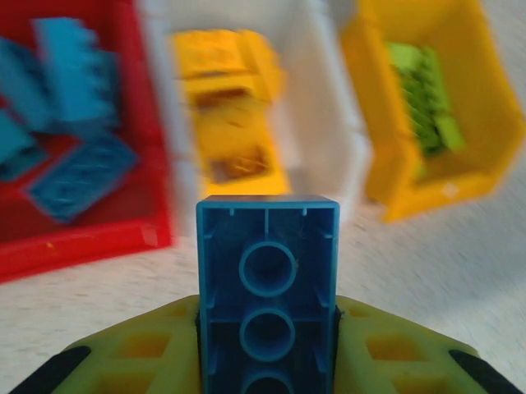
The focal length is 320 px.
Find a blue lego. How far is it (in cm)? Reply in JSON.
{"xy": [269, 248], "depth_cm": 8.1}
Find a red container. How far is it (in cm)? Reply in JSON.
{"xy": [128, 222], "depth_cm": 19.2}
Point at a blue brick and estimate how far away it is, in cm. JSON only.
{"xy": [22, 81], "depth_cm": 19.8}
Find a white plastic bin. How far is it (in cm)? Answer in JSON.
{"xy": [320, 133], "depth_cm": 24.0}
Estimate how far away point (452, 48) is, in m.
0.286
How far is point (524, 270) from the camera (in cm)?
32.2
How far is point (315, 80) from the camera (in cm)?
23.2
